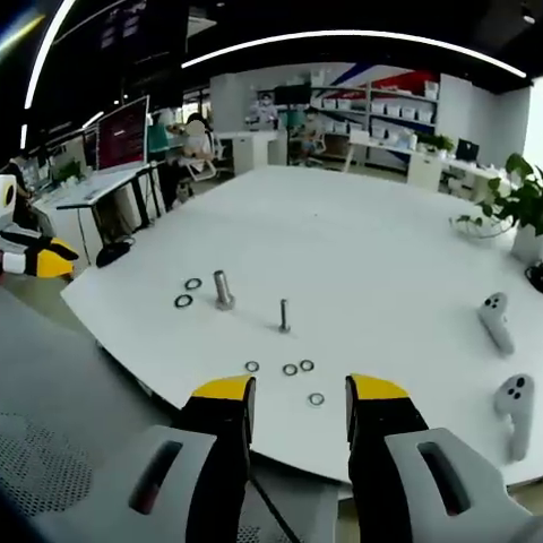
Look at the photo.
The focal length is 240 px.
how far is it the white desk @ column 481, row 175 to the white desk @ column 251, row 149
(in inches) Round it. 127
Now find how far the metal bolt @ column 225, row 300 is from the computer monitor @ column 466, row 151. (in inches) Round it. 150
